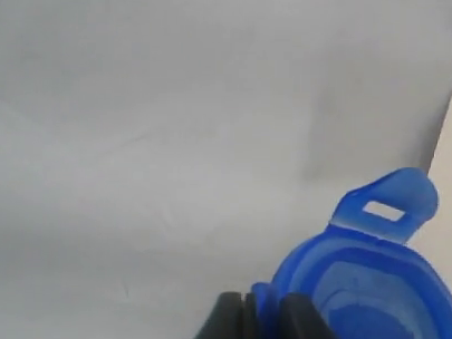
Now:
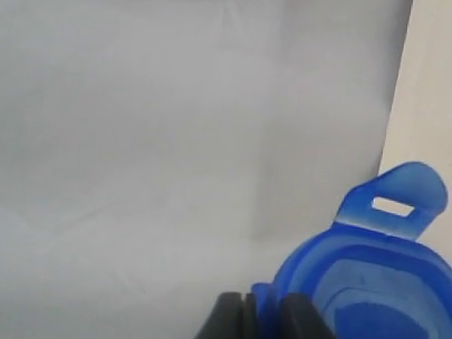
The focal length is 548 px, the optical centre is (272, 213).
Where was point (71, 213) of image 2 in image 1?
[112, 138]
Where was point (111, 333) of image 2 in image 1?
[147, 272]
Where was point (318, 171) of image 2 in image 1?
[381, 110]
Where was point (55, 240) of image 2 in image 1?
[93, 167]
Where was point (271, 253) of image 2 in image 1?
[322, 198]
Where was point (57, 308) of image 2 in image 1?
[92, 240]
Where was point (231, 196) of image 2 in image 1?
[284, 132]
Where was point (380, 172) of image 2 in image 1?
[448, 116]
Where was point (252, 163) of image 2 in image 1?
[310, 96]
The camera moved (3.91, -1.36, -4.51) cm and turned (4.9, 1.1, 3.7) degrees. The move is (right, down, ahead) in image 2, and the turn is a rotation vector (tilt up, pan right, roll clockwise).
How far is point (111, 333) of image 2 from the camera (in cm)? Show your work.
Match in image 1: (147, 272)
Lens distortion: small
With the camera's turn undone = (147, 272) rotated by (-4.9, -1.1, -3.7) degrees = (140, 329)
Disparity in x = 140 - 111 = 29 px
Pixels from centre = 140 - 272 = -132 px
Depth = (focal length * move right - pixels from centre * move ahead) / disparity = (548 * 3.91 - (-132) * (-4.51)) / 29 = (2142.68 - 595.32) / 29 = 1547.36 / 29 = 53.4 cm
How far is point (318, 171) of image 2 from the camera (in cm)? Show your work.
Match in image 1: (381, 110)
Lens distortion: small
With the camera's turn undone = (381, 110) rotated by (-4.9, -1.1, -3.7) degrees = (364, 152)
Disparity in x = 364 - 318 = 46 px
Pixels from centre = 364 - 272 = 92 px
Depth = (focal length * move right - pixels from centre * move ahead) / disparity = (548 * 3.91 - 92 * (-4.51)) / 46 = (2142.68 - (-414.92)) / 46 = 2557.6 / 46 = 55.6 cm
